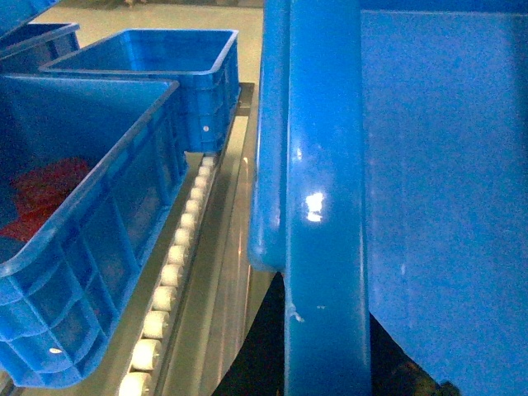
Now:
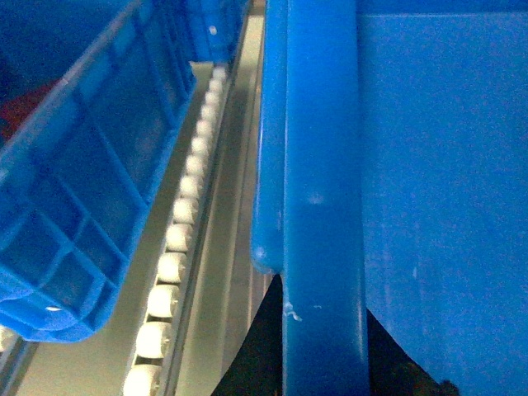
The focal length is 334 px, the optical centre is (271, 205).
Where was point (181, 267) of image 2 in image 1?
[165, 324]
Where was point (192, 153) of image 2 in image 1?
[181, 226]
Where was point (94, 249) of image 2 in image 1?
[95, 301]
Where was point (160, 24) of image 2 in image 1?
[166, 124]
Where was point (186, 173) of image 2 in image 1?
[174, 243]
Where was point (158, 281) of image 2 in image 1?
[143, 337]
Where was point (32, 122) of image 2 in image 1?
[73, 196]
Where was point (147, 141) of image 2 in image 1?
[145, 214]
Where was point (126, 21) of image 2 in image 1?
[144, 124]
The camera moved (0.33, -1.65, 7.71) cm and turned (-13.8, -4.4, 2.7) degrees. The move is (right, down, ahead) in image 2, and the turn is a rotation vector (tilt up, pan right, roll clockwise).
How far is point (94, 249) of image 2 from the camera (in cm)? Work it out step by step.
Match in image 1: (95, 301)
Lens distortion: small
Corrected for the turn = (95, 301) rotated by (13.8, 4.4, -2.7) degrees = (135, 223)
Parallax in x = 135 - 94 = 41 px
Pixels from centre = 135 - 271 = -136 px
Depth = (focal length * move right - pixels from centre * move ahead) / parallax = (334 * 0.33 - (-136) * 7.71) / 41 = (110.22 - (-1048.56)) / 41 = 1158.78 / 41 = 28.3 cm
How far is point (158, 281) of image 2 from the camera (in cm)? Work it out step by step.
Match in image 1: (143, 337)
Lens distortion: small
Corrected for the turn = (143, 337) rotated by (13.8, 4.4, -2.7) degrees = (183, 253)
Parallax in y = 253 - 281 = -28 px
Pixels from centre = 253 - 205 = 48 px
Depth = (focal length * move down - pixels from centre * move ahead) / parallax = (334 * (-1.65) - 48 * 7.71) / (-28) = (-551.1 - 370.08) / (-28) = -921.18 / (-28) = 32.9 cm
